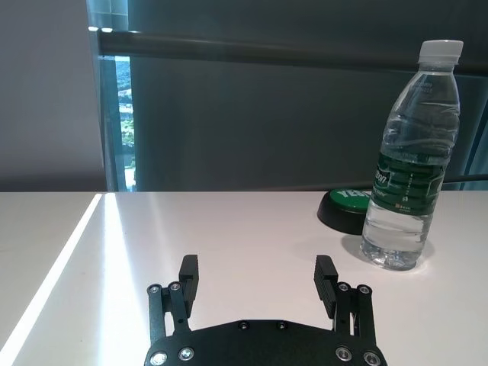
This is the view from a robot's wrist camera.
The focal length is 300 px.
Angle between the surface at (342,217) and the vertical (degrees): 9
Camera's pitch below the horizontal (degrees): 21
